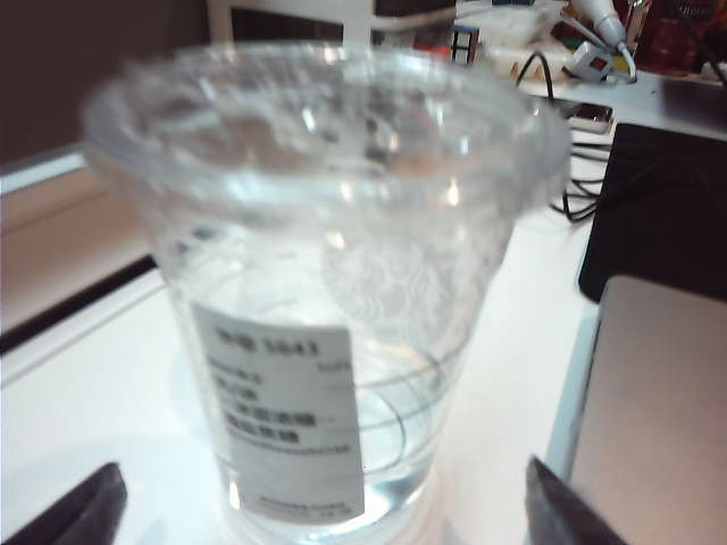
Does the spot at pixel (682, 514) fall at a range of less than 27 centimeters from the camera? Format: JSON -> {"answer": true}
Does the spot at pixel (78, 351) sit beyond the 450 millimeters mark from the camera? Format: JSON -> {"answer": false}
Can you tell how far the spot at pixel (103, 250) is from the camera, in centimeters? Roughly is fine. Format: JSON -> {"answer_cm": 27}
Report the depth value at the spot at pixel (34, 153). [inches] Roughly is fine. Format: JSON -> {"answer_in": 13}
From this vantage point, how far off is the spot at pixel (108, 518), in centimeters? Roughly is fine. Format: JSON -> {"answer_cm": 8}
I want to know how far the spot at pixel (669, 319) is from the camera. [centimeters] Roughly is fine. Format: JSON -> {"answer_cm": 22}
